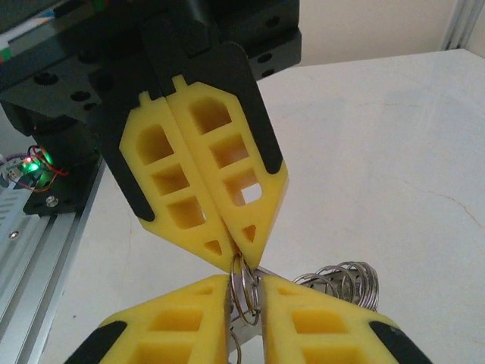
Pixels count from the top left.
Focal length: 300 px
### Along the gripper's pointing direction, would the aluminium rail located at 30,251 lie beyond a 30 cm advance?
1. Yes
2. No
2

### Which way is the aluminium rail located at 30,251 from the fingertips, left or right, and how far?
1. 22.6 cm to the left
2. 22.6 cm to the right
1

